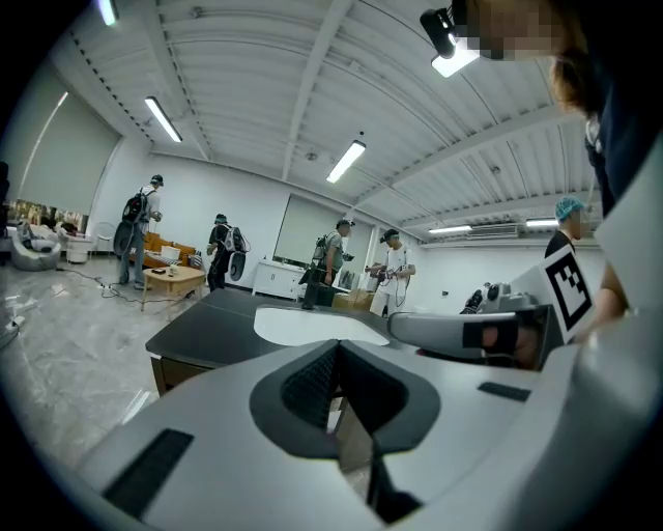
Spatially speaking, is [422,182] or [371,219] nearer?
[422,182]

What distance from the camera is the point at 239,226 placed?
3.15 metres

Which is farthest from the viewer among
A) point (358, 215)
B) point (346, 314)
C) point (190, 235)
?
point (358, 215)

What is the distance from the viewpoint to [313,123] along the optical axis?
176.2 cm

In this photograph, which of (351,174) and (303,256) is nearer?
(351,174)

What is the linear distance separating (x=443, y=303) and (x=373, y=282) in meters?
2.30

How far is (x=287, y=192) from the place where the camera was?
3564 millimetres

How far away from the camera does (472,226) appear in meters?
2.87

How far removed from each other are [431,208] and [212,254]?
4943 millimetres

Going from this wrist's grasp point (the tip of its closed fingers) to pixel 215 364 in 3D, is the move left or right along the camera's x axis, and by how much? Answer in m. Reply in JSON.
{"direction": "left", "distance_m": 0.193}

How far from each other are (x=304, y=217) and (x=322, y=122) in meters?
2.31

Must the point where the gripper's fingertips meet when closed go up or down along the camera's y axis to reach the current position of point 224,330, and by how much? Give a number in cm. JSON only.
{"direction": "down", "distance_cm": 9.4}

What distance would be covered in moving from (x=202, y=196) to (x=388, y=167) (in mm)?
3920

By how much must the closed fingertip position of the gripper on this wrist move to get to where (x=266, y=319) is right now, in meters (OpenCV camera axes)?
(-0.209, 0.115, 0.326)

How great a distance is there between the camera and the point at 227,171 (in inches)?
114.83

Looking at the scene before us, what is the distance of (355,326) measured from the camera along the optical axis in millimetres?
602

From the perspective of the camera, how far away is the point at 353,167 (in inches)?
92.67

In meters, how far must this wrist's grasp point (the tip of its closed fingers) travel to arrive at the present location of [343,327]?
0.48

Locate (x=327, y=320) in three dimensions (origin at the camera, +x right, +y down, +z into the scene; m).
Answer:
(-0.021, 0.222, 0.586)

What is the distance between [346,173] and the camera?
2870 millimetres

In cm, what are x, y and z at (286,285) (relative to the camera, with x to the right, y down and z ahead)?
(-96.3, 44.5, 311.6)

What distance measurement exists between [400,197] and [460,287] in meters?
3.08

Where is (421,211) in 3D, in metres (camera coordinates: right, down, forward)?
(2.186, -1.323, 3.486)

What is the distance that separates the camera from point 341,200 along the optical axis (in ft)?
12.34

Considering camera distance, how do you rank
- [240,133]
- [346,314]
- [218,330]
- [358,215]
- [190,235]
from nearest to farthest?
1. [218,330]
2. [346,314]
3. [240,133]
4. [190,235]
5. [358,215]

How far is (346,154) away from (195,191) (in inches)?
133.59

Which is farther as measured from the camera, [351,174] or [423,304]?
[423,304]
